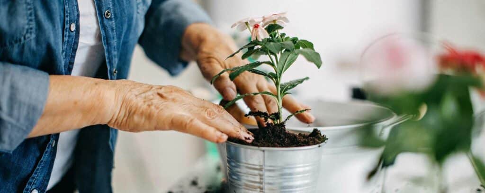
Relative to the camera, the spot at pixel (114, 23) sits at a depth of 94.2 centimetres.
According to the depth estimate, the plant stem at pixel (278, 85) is 81.1 centimetres from the camera.
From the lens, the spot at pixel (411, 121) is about 66.6 centimetres away.
